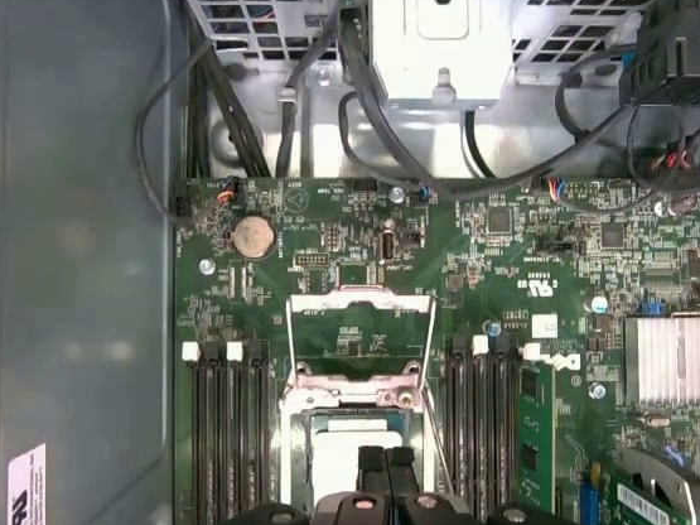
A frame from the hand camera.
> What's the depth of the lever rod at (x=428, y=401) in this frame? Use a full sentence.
Looking through the camera, the lever rod at (x=428, y=401) is about 9.4 in away.
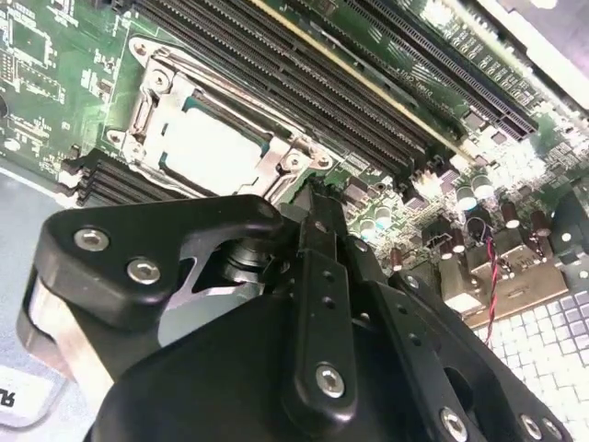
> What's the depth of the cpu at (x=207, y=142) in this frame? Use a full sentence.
Looking through the camera, the cpu at (x=207, y=142) is about 6.8 in away.
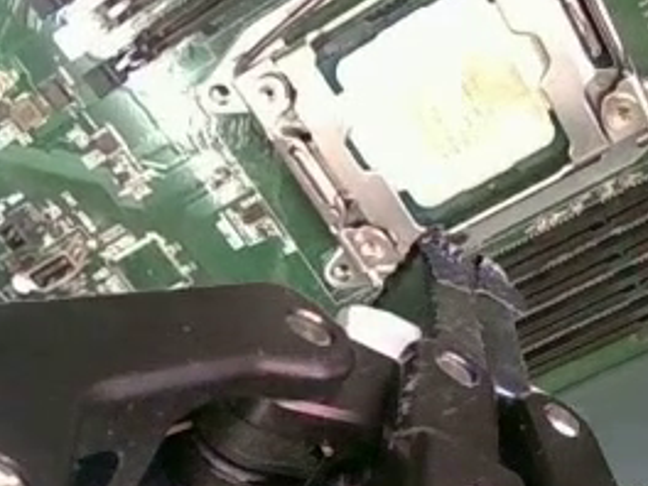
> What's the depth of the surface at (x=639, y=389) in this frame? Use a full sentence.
Looking through the camera, the surface at (x=639, y=389) is about 10.0 in away.
